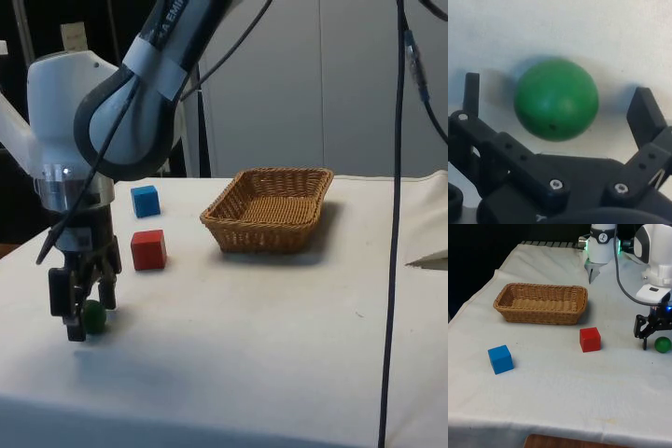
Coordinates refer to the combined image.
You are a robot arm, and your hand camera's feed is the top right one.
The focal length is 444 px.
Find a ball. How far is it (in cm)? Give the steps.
Location: (556, 99)
Edge pixels: (527, 70), (585, 129)
Span in the image = sqrt((585 - 527)**2 + (129 - 70)**2) = 83 px
Physical span ~ 4.2 cm
Depth = focal length * physical span / span in the image = 444 * 4.2 / 83 = 22.5 cm
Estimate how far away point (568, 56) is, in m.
0.24
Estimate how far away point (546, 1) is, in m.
0.22
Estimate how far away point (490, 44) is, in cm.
24.0
